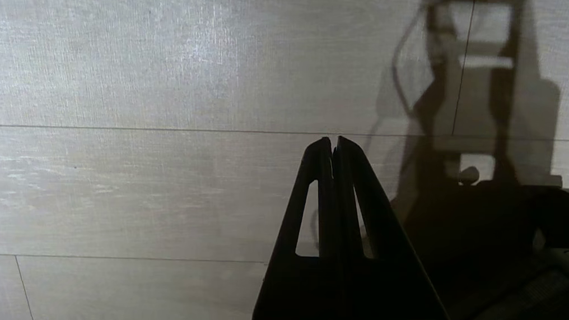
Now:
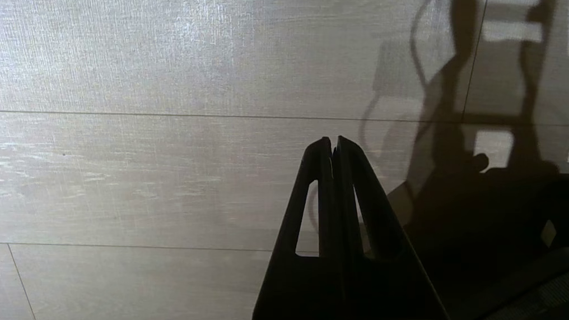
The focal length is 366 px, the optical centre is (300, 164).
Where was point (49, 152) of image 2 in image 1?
[61, 165]
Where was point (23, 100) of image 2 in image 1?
[40, 115]
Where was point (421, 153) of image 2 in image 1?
[415, 166]
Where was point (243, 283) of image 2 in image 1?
[244, 295]
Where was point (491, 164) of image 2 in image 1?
[481, 177]
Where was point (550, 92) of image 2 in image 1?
[533, 108]
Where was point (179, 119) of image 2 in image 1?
[186, 134]
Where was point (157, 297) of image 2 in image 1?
[159, 310]
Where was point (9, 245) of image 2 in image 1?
[16, 257]
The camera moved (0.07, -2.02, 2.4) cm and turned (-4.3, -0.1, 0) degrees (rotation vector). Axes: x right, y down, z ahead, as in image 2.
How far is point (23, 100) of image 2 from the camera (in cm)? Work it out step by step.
Same point in image 1: (40, 115)
Lens distortion: small
With the camera's turn undone = (40, 115) rotated by (4.3, 0.1, 0) degrees = (38, 87)
Parallax in x = 38 − 23 = 15 px
Pixels from centre = 38 − 300 = -262 px
Depth = (focal length × move right − pixels from centre × move ahead) / parallax = (366 × 0.07 − (-262) × 2.4) / 15 = (25.62 − (-628.8)) / 15 = 654.42 / 15 = 43.6 cm
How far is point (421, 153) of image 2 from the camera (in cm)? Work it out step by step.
Same point in image 1: (415, 166)
Lens distortion: small
With the camera's turn undone = (415, 166) rotated by (4.3, 0.1, 0) degrees = (416, 138)
Parallax in y = 138 − 153 = -15 px
Pixels from centre = 138 − 164 = -26 px
Depth = (focal length × move down − pixels from centre × move ahead) / parallax = (366 × (-2.02) − (-26) × 2.4) / (-15) = (-739.32 − (-62.4)) / (-15) = -676.92 / (-15) = 45.1 cm
